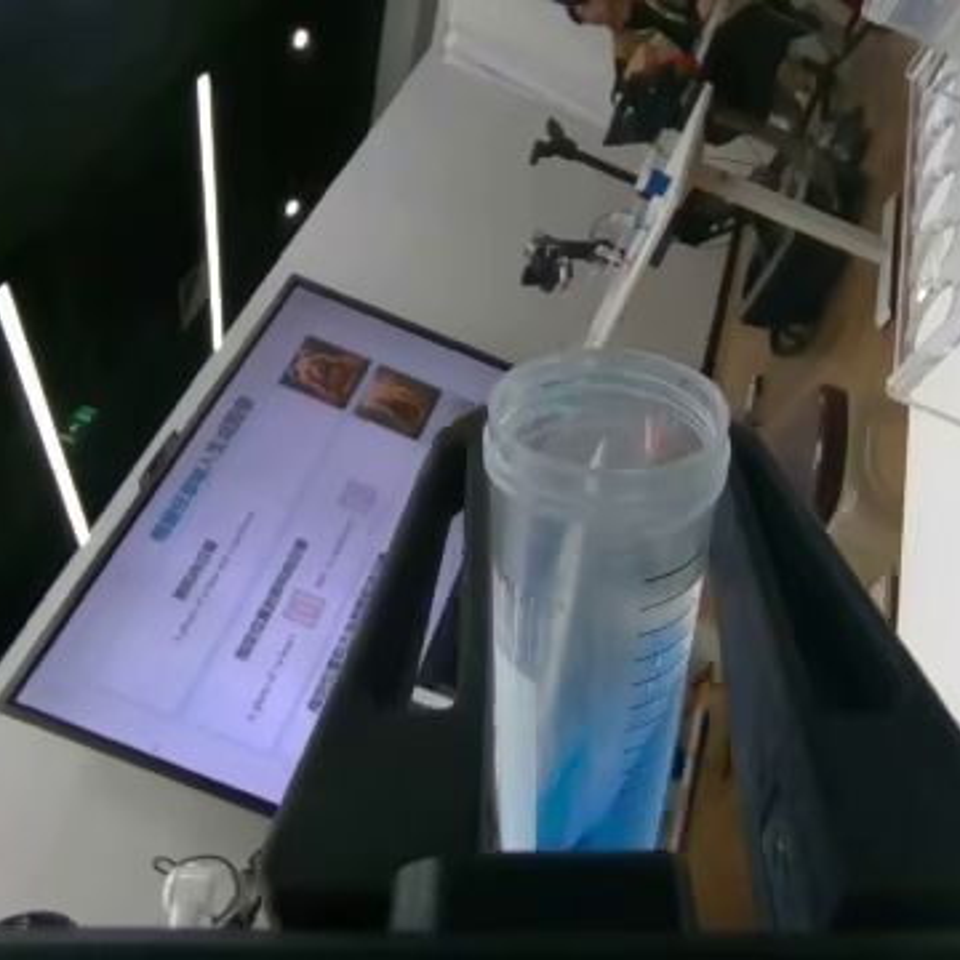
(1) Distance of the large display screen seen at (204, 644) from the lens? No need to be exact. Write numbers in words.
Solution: Two thousand seven hundred forty-four millimetres.
